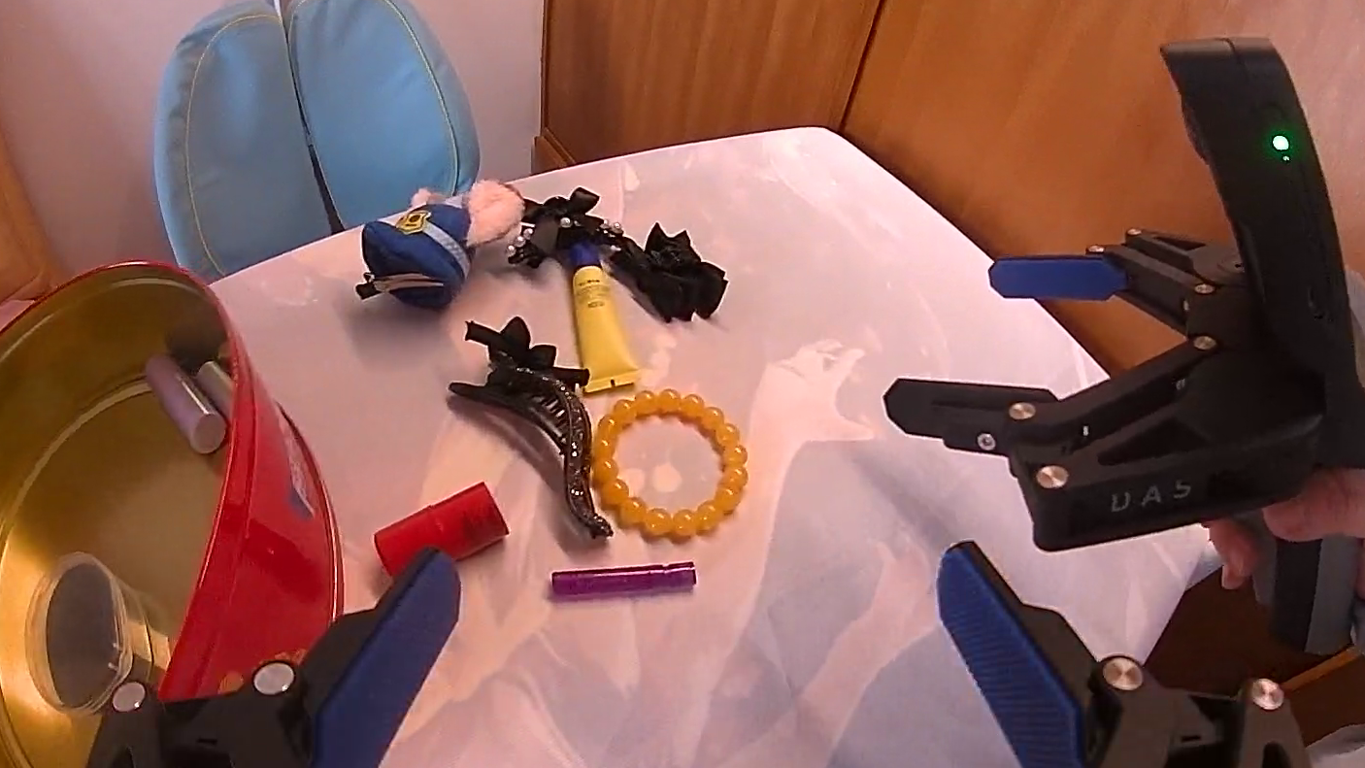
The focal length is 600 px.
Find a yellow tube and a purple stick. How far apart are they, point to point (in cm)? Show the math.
Yellow tube: at (602, 344), depth ≈ 30.5 cm
Purple stick: at (617, 581), depth ≈ 23.3 cm
Gap in the image plane ≈ 10.3 cm
Depth gap = 30.5 − 23.3 = 7.2 cm
Distance = √(gap in the image plane² + depth gap²) = √(10.3² + 7.2²) = 12.6 cm
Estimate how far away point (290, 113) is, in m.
0.545
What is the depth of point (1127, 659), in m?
0.065
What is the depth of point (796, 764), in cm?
20.0
